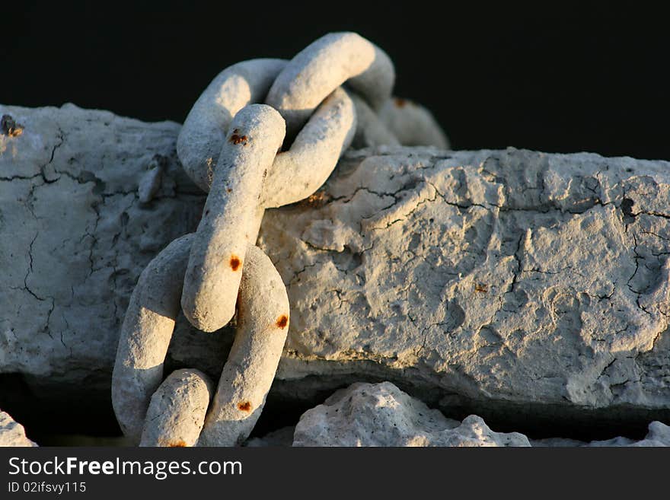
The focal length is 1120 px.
Guess how far the white painted chain located at (234, 224) is from the lens. [cm] No need to be exact.
40 cm.
How far back from the lens is the point at (408, 381) in cm? No need to be exact.
45 cm.
Find the distance between the point at (627, 172) and the camera. [cm] No need to be exact.
45 cm.
how far is the point at (411, 258) from the point at (408, 381) in real life
[cm] No need to be exact.
5 cm.
If I'm looking through this camera, how far away is the point at (247, 412) in cm? No need to be exact.
42 cm.
From the camera, how far is the point at (411, 258) in cm? No need to be exact.
45 cm.
